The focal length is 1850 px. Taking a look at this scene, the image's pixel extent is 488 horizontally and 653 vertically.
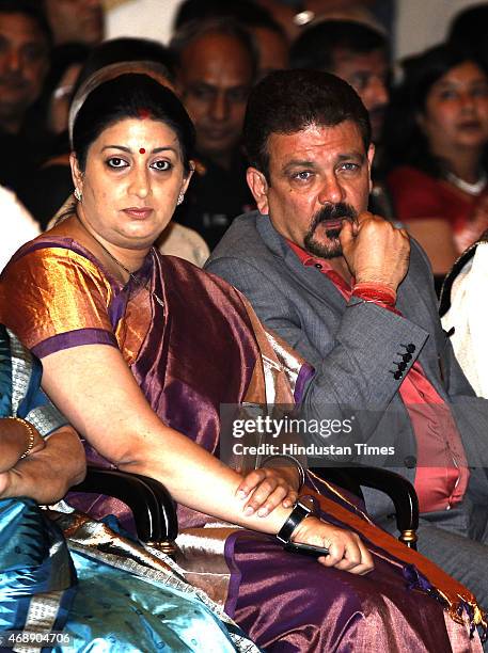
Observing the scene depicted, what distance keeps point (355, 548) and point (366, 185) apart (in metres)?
1.55

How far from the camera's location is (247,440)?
4675mm

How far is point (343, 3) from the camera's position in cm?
1251

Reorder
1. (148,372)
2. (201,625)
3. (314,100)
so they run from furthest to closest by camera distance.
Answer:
(314,100), (148,372), (201,625)

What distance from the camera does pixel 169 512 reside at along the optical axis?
403 cm

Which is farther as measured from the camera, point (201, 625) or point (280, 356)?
point (280, 356)

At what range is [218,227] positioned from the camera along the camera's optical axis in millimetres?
7559

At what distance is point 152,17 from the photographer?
1267cm

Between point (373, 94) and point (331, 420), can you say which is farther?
point (373, 94)

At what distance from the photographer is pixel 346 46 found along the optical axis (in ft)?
28.8

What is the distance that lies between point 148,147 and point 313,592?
1209mm

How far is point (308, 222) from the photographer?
5.34 meters

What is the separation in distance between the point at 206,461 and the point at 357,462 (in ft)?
2.97

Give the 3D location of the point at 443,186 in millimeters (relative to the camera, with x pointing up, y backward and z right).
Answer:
(671, -8829, 954)

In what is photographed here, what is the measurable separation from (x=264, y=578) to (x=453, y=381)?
1.58m

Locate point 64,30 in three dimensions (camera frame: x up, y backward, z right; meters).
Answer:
(1.69, -10.56, -1.03)

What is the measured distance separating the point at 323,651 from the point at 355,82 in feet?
16.8

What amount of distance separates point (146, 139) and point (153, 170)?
0.32 ft

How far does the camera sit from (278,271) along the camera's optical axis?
5.24 meters

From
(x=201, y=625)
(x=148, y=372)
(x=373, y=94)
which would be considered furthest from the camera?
(x=373, y=94)

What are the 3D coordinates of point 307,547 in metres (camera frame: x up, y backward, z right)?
(-0.50, -4.18, 0.14)

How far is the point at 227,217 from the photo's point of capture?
25.2ft
